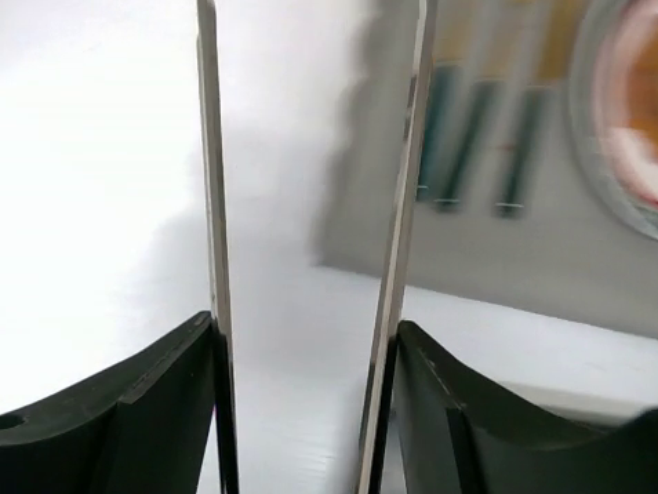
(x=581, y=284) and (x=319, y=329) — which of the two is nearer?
(x=319, y=329)

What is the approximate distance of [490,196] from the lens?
33.5cm

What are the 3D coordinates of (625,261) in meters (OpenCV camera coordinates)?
(0.197, 0.010, 0.359)

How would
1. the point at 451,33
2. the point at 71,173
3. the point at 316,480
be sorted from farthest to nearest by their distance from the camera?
the point at 316,480 > the point at 451,33 > the point at 71,173

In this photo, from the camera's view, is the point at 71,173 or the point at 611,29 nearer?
the point at 71,173

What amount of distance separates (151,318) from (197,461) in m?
0.190

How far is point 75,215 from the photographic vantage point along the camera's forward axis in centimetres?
28.9

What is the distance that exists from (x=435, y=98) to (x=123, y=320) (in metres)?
0.219

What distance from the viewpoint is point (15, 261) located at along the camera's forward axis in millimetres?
285

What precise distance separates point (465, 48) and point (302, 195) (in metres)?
0.128

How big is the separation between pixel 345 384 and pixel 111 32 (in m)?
0.238

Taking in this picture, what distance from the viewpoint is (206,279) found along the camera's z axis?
1.012 ft

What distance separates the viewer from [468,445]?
69mm

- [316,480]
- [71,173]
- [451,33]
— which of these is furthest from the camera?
[316,480]

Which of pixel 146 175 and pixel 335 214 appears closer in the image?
pixel 146 175

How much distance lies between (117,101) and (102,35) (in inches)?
1.33

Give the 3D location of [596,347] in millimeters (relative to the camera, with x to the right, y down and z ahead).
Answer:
(186, 70, 373)

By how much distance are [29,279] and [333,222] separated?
6.65 inches

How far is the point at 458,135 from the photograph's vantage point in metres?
0.326

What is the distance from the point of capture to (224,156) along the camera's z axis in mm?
303

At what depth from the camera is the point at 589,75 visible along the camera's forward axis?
33.5cm

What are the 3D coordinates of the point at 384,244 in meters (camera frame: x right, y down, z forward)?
(0.033, -0.001, 0.323)

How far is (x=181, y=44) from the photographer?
0.955ft
